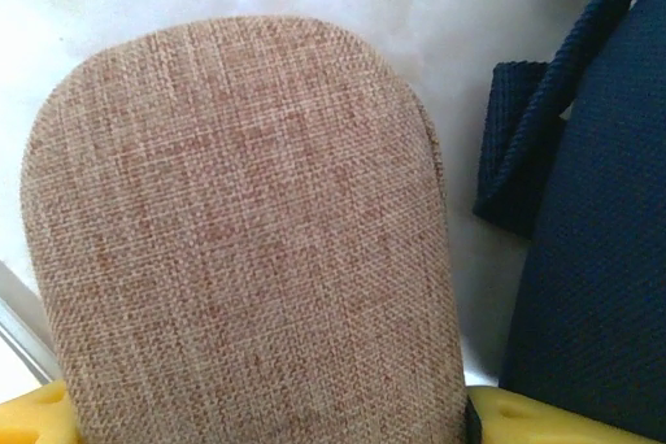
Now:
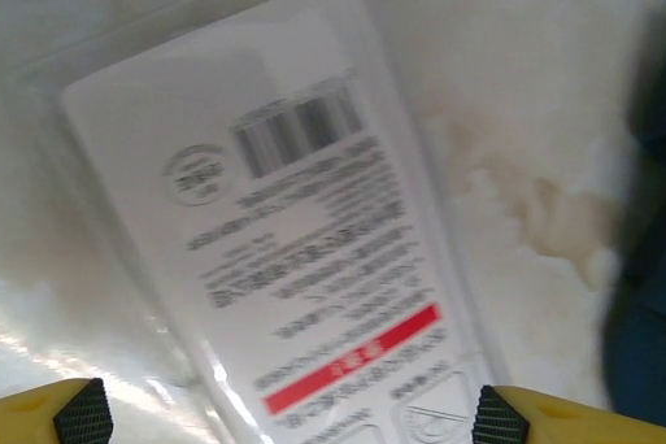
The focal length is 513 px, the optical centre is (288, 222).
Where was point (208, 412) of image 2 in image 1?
out of view
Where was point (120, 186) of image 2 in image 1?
out of view
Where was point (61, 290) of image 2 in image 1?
out of view
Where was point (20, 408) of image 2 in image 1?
on the gripper
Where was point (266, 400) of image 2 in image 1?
out of view
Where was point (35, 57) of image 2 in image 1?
out of view
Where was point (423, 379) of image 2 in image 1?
out of view
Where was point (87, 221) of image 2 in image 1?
out of view
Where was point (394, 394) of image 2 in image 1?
out of view
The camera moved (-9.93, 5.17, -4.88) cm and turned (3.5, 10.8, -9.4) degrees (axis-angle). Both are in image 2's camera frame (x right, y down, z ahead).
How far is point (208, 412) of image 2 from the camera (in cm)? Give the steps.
Match in image 1: out of view, so can't triangulate
Estimated depth ≈ 14.1 cm
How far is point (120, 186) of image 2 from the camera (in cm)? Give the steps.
Match in image 1: out of view, so can't triangulate
Estimated depth ≈ 12.3 cm
